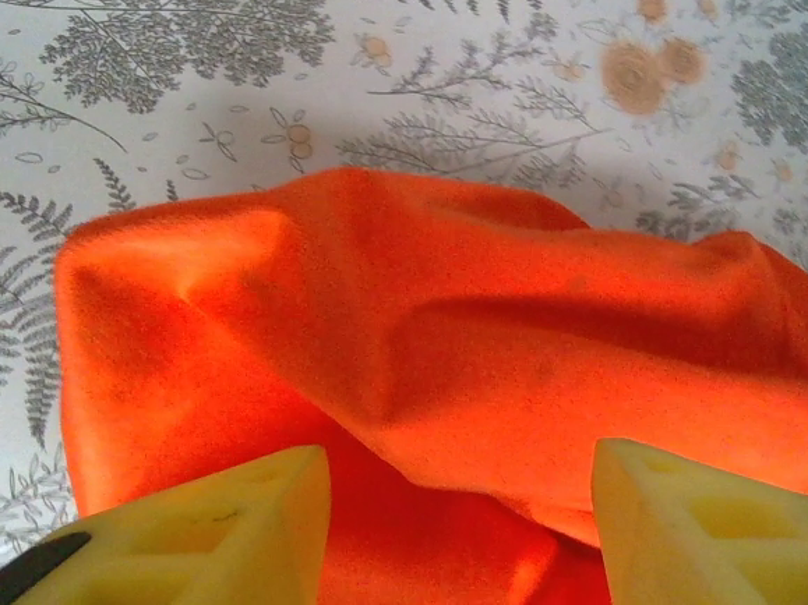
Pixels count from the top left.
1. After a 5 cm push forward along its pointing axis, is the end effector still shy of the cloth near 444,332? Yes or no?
Yes
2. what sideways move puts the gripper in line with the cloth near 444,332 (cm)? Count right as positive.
-0.4
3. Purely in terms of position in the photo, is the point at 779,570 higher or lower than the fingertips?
Lower
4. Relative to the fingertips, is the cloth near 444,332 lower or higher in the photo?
Higher
